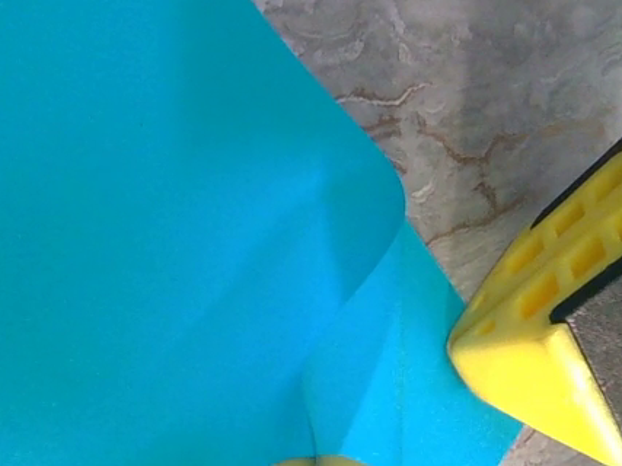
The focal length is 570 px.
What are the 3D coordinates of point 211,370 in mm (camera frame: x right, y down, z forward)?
(-19, 26, 106)

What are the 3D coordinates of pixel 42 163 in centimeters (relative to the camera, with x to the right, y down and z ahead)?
(-4.5, -1.1, 9.6)

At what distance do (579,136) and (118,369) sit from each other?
0.140 meters

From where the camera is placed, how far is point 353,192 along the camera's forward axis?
125mm

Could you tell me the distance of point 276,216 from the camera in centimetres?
11.6

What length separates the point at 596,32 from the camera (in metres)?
0.176

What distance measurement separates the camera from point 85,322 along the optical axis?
0.315 ft

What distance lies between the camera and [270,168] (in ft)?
0.382

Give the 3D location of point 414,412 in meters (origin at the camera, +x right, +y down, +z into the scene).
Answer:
(0.023, 0.041, 0.127)

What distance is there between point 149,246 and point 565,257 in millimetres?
80

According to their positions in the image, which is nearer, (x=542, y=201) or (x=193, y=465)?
(x=193, y=465)

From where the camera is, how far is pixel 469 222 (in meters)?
0.143

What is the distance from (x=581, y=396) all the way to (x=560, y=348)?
11mm

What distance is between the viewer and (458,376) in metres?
0.134

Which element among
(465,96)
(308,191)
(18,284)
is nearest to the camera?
(18,284)

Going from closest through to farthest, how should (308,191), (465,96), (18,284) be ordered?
(18,284) → (308,191) → (465,96)

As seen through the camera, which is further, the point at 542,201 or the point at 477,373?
the point at 542,201

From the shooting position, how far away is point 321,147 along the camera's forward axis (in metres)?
0.122

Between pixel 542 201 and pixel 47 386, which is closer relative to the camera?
pixel 47 386

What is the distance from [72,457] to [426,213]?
91 mm

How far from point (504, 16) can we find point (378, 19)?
0.043 metres

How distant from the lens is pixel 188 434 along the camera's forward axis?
102 mm
